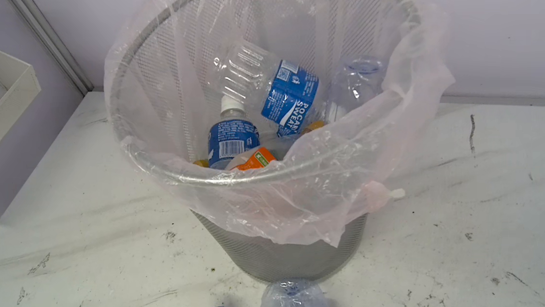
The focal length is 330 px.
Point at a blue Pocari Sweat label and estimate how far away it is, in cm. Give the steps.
Position in the image: (279, 95)
Opposite edges: (268, 92), (309, 110)
Span in the image = √((309 − 268)² + (110 − 92)²) = 45 px
Actual span ≈ 4.8 cm
Distance from the camera = focal length × actual span / span in the image = 330 × 4.8 / 45 = 35.2 cm
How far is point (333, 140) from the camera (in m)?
0.20
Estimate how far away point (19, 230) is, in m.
0.65
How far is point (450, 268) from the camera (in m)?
0.40
